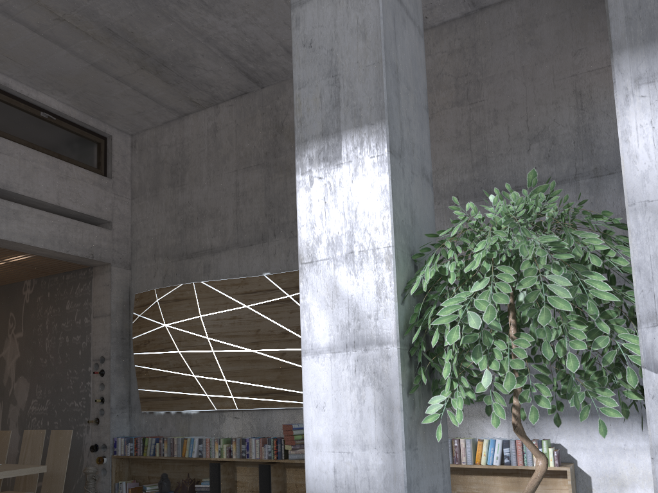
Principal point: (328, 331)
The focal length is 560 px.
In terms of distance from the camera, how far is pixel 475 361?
1.72 m

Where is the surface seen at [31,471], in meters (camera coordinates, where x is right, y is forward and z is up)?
(-2.78, 5.27, -1.31)

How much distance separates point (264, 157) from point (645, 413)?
477 cm

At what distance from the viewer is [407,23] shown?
2.37m

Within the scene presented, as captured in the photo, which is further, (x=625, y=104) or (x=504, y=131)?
(x=504, y=131)

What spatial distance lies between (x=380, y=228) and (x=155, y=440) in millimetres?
5526

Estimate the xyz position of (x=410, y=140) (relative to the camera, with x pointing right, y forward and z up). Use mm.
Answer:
(332, 2284, 773)

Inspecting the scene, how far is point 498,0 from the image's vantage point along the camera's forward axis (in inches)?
212

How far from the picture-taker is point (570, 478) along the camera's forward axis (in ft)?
14.8

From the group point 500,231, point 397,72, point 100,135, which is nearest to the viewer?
point 500,231

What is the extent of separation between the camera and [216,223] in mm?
6924

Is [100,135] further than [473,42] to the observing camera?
Yes

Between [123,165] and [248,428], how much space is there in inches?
159

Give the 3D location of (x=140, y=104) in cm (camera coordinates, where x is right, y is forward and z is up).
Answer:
(-235, 701, 282)

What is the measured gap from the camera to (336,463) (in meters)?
2.06

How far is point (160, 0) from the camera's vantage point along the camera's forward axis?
5206mm

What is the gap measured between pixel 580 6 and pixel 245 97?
147 inches

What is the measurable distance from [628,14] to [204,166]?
6.04 metres

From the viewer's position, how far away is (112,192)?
7434mm

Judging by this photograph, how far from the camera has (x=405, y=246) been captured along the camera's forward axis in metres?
2.12

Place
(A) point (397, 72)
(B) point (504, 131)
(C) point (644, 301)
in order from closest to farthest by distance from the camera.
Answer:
(C) point (644, 301)
(A) point (397, 72)
(B) point (504, 131)

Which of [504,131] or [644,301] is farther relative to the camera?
[504,131]

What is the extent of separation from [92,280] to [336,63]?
6.15 metres
